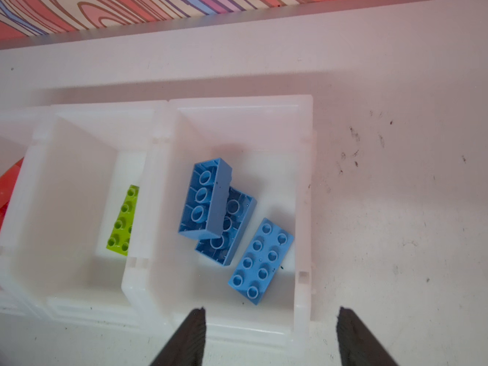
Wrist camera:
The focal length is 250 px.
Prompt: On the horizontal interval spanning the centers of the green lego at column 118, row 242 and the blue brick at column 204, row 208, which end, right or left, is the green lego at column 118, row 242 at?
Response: left

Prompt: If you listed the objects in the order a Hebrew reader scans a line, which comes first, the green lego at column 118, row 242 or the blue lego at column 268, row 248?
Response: the blue lego

